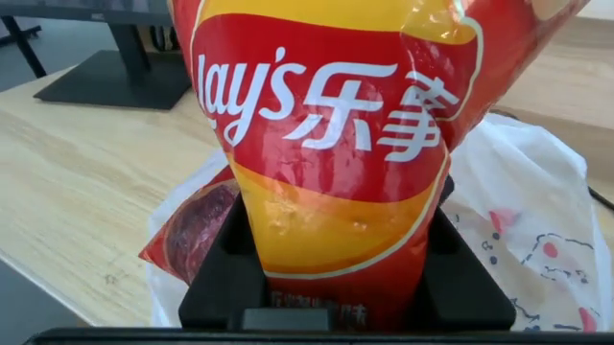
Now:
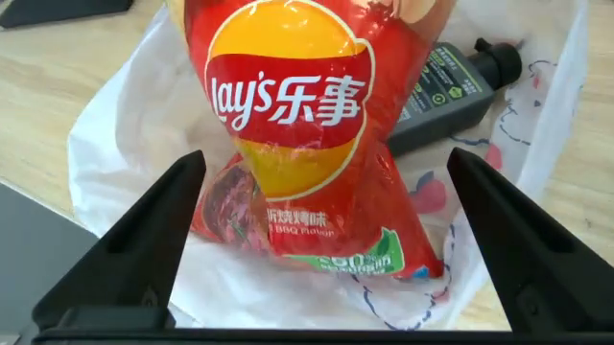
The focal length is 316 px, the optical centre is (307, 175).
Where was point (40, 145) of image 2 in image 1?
[58, 223]
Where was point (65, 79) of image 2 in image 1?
[98, 160]
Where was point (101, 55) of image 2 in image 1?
[139, 144]
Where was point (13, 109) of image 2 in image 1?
[34, 180]
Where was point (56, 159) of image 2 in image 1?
[74, 242]
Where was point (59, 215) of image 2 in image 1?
[66, 308]
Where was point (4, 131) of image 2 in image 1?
[18, 202]
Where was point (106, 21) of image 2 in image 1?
[149, 115]
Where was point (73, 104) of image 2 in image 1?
[102, 187]
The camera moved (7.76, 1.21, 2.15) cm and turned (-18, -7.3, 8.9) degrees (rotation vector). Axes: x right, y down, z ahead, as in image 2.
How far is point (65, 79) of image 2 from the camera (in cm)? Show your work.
In image 1: (98, 160)
Lens distortion: small
With the camera's turn undone = (98, 160) rotated by (18, 7.3, -8.9) degrees = (136, 91)
Shift in x = 136 - 65 = 71 px
Pixels from centre = 136 - 307 = -171 px
Depth = (focal length × move right - pixels from centre × move ahead) / shift = (316 × 7.76 - (-171) × 2.15) / 71 = (2452.16 - (-367.65)) / 71 = 2819.81 / 71 = 39.7 cm
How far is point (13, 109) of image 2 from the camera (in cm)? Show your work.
In image 1: (34, 180)
Lens distortion: small
With the camera's turn undone = (34, 180) rotated by (18, 7.3, -8.9) degrees = (89, 120)
Shift in x = 89 - 13 = 76 px
Pixels from centre = 89 - 307 = -218 px
Depth = (focal length × move right - pixels from centre × move ahead) / shift = (316 × 7.76 - (-218) × 2.15) / 76 = (2452.16 - (-468.7)) / 76 = 2920.86 / 76 = 38.4 cm
